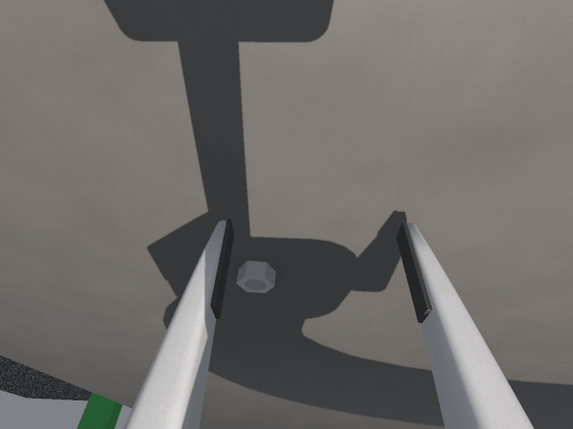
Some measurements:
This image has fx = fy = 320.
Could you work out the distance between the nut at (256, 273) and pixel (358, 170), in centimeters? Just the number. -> 8.5
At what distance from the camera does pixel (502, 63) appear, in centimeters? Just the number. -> 9.4
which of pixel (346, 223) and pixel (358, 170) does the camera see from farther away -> pixel (346, 223)
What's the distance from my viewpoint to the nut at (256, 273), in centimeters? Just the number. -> 18.0
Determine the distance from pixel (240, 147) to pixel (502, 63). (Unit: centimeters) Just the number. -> 8.9
